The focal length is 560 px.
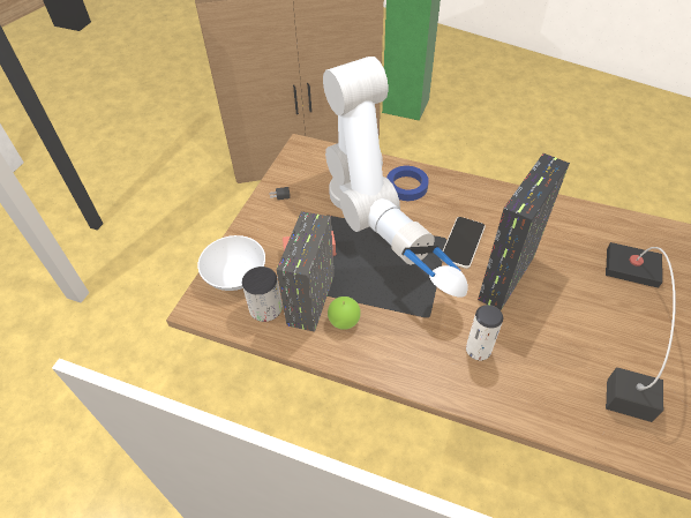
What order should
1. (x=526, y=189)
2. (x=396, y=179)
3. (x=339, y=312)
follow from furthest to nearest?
1. (x=396, y=179)
2. (x=339, y=312)
3. (x=526, y=189)

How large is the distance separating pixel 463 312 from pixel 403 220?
9.54 inches

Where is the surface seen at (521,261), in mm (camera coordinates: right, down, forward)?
(367, 5, 1159)

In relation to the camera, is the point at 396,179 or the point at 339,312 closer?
the point at 339,312

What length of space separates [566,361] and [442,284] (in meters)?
0.309

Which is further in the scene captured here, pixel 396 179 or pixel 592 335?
pixel 396 179

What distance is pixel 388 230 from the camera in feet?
4.043

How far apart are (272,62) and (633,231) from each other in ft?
5.036

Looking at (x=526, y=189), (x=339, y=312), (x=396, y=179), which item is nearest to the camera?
(x=526, y=189)

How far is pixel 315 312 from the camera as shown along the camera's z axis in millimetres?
1179

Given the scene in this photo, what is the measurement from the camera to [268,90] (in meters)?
2.367

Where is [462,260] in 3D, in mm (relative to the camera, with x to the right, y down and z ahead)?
(276, 3, 1321)

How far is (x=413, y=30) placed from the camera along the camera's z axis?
2.639m

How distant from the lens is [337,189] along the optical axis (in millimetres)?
1442

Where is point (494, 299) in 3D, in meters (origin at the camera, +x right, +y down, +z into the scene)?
(0.325, 0.088, 1.221)

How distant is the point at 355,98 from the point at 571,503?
1.440m

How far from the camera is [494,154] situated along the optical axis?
2834 millimetres

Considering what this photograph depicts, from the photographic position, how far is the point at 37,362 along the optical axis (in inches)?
83.73

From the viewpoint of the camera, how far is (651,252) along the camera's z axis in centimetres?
130.3

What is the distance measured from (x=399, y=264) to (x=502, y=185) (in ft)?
1.299

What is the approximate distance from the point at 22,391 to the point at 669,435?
2056 millimetres

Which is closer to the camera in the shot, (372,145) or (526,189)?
(526,189)

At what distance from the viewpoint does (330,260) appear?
1.233m
